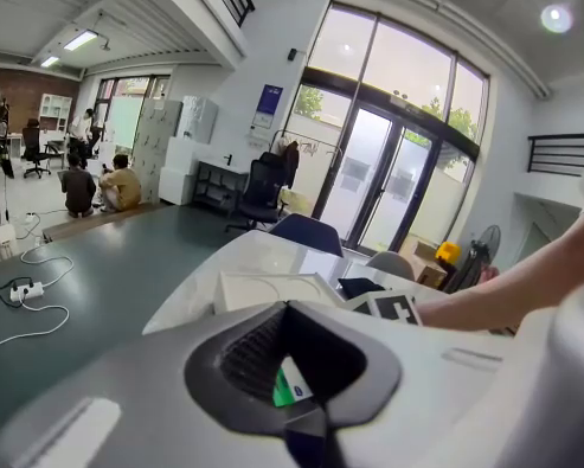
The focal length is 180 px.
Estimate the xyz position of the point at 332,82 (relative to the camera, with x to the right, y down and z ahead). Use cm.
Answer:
(67.8, -237.6, 221.0)

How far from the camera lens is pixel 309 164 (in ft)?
8.854

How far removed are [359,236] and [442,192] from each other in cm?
172.1

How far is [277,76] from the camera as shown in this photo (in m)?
2.063

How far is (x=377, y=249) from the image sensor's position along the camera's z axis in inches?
121.86

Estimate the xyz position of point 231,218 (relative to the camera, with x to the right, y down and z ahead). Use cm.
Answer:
(-91.2, -22.6, 258.3)

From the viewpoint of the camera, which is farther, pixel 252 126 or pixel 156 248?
pixel 252 126

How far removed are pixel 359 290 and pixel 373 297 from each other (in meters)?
0.416

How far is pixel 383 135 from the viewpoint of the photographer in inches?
97.12

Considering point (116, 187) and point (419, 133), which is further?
point (419, 133)

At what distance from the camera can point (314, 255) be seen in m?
0.732

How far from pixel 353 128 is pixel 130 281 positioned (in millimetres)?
3336

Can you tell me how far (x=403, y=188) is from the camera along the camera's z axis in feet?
8.854

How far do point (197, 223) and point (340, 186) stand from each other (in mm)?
2255

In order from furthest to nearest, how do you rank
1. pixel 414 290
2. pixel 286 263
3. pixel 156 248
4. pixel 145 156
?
1. pixel 145 156
2. pixel 156 248
3. pixel 414 290
4. pixel 286 263

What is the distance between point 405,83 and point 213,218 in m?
3.804

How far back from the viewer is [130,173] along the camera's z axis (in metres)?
1.865

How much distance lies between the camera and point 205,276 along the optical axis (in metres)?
0.400

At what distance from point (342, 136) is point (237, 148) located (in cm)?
168.2

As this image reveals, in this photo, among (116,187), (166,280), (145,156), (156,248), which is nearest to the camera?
(166,280)

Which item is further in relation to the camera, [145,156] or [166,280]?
[145,156]

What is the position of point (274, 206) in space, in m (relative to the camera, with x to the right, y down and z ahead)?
(-0.243, -0.375, 2.409)

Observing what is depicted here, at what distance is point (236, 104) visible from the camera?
2.268 m
